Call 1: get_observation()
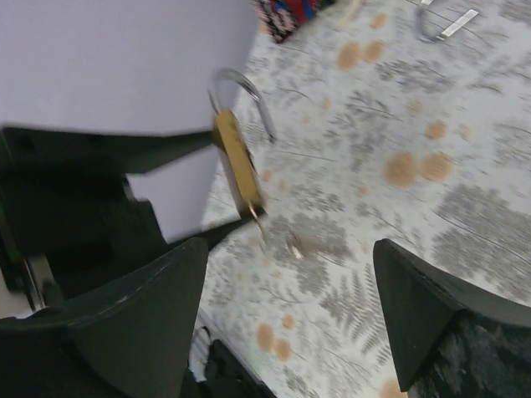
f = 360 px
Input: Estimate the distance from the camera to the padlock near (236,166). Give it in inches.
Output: 7.5 inches
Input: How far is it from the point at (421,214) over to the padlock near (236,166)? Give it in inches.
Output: 9.6 inches
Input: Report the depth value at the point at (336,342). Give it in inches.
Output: 16.4 inches
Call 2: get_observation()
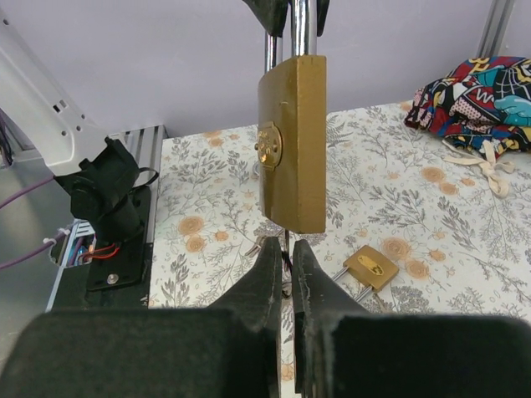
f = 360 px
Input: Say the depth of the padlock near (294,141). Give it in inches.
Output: 4.2 inches
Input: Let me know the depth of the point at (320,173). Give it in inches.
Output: 4.2 inches
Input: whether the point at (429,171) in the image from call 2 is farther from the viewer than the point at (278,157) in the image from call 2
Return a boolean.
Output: true
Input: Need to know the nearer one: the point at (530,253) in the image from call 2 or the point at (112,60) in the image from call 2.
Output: the point at (530,253) in the image from call 2
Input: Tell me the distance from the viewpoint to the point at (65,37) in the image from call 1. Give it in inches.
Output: 21.5 inches
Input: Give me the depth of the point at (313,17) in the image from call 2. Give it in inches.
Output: 4.2 inches
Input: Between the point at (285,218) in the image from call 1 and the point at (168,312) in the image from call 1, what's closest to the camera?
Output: the point at (168,312) in the image from call 1
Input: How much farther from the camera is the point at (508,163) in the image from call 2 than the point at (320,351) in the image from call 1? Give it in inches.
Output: 5.5 inches
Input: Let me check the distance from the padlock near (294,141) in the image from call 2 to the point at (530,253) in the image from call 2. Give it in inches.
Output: 19.7 inches
